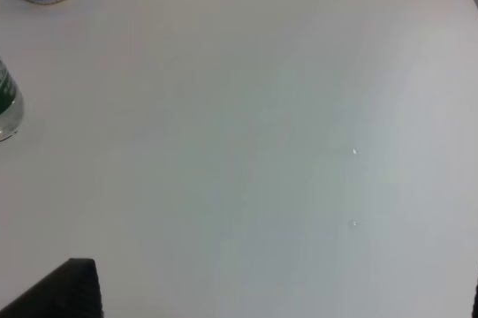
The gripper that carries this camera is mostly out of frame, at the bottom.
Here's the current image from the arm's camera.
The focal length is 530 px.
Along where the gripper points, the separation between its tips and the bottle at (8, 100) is 31 centimetres.
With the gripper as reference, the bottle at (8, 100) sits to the left.
